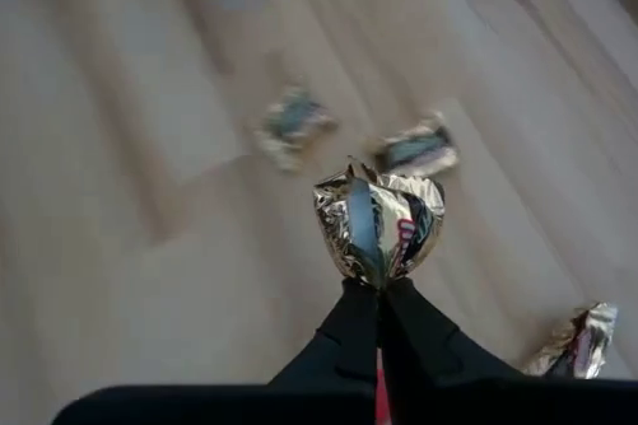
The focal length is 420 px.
Give your best guess for how wide the crinkled gold-foil candy at (378, 209) is. Give it in millimetres. Reply in plain English. The real-world width of the crinkled gold-foil candy at (378, 209) is close to 31 millimeters.
the depth at the crinkled gold-foil candy at (378, 209)? Give it in millimetres. Reply in plain English. The distance from the camera to the crinkled gold-foil candy at (378, 209) is 102 millimeters.
